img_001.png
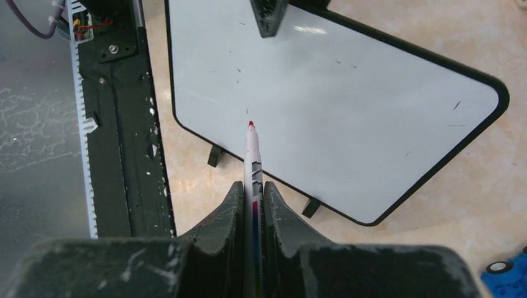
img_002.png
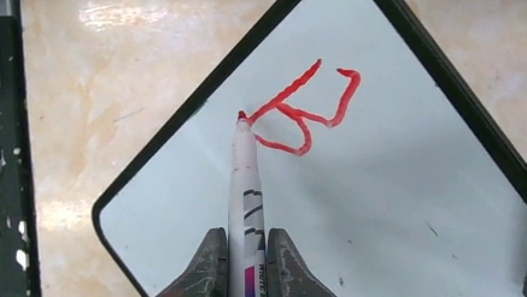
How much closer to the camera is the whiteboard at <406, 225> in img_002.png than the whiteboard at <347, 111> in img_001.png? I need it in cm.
7 cm
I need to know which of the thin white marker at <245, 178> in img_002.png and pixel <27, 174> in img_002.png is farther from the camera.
pixel <27, 174> in img_002.png
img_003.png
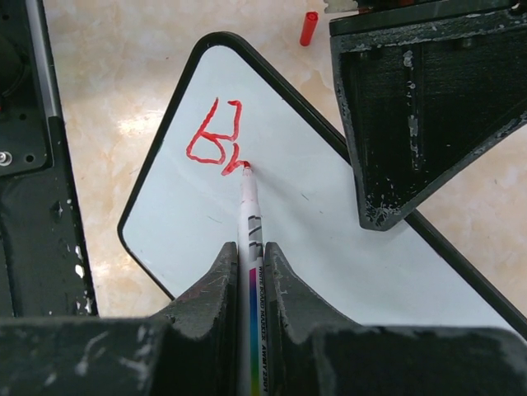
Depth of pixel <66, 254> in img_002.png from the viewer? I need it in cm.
31 cm
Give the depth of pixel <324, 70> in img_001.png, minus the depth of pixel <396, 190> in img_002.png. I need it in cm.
5 cm
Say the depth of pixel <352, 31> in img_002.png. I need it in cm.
16 cm
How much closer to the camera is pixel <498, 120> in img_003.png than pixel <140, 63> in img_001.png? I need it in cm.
32 cm
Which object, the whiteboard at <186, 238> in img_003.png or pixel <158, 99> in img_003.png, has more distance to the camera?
pixel <158, 99> in img_003.png
